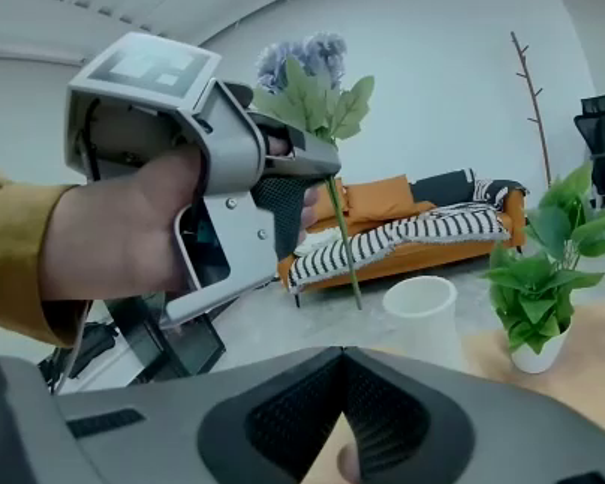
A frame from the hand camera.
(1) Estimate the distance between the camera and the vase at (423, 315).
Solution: about 0.6 ft
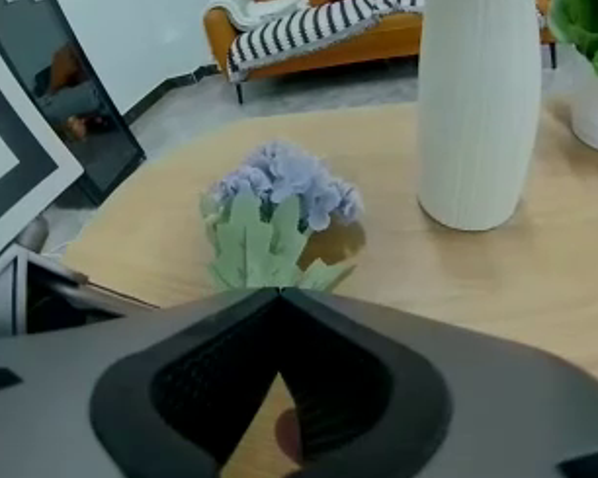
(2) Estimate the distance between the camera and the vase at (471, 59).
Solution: about 0.4 ft
